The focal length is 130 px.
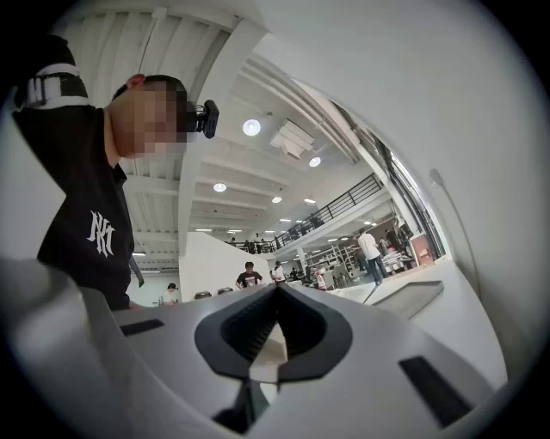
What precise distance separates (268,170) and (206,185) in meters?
2.758

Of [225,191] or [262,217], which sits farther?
[262,217]

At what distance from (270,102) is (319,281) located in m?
4.509

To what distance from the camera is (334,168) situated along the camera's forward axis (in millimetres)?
5643

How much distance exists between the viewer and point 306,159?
526.7cm

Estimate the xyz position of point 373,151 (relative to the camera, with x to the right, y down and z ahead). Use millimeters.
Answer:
(3273, -2296, 3412)

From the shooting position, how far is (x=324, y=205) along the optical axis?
19.789ft

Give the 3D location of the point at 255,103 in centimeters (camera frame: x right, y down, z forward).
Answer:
(-58.6, -336.0, 298.8)

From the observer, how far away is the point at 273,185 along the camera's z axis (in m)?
6.309

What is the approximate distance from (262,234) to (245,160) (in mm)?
4547

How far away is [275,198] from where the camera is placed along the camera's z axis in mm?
6929

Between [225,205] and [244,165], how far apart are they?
8.372ft

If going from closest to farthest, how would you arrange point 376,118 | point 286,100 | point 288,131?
point 376,118 → point 286,100 → point 288,131

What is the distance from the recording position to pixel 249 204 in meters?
6.945

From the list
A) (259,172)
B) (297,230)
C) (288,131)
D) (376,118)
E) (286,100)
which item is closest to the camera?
(376,118)

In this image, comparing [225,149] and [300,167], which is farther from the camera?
[300,167]

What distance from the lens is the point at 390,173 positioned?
2580mm

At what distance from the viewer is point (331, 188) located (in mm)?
5751

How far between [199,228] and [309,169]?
6576 millimetres

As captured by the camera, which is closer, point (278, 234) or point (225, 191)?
point (225, 191)

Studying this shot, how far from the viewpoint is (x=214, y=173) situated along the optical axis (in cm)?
478.3

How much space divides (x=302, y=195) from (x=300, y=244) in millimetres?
2529

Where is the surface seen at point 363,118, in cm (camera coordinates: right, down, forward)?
(83.6, -96.3, 89.6)
